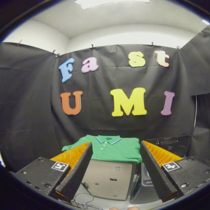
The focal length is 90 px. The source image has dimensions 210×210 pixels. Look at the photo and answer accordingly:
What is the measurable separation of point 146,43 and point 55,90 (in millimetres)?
1436

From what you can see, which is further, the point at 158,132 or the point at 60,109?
the point at 60,109

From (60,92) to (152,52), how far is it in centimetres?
133.9

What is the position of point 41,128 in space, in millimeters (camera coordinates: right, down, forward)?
(-784, 314, 908)

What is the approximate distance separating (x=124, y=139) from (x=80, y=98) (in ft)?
2.441

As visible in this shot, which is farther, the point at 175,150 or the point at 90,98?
the point at 90,98

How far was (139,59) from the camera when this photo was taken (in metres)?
0.926

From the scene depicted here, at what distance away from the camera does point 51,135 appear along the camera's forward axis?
1010 mm

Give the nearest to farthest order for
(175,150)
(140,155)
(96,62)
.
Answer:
(140,155), (175,150), (96,62)

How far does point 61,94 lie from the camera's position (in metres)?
1.148

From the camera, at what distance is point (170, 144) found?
488mm

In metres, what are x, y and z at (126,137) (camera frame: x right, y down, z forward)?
(0.230, 0.412, 0.969)

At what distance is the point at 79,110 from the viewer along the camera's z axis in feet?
3.542

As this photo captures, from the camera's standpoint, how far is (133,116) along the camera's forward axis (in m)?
0.937

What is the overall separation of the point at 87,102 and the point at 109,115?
0.996 feet

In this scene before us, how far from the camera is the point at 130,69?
95.3cm

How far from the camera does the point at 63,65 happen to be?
3.854 feet

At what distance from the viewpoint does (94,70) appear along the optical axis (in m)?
1.052

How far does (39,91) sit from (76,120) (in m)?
0.649

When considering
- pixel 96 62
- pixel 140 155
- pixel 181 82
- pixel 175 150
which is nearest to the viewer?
pixel 140 155

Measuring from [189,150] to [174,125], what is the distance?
454 millimetres

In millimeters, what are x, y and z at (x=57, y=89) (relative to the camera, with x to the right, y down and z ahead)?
(-652, -242, 1155)

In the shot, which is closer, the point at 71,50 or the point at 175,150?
the point at 175,150
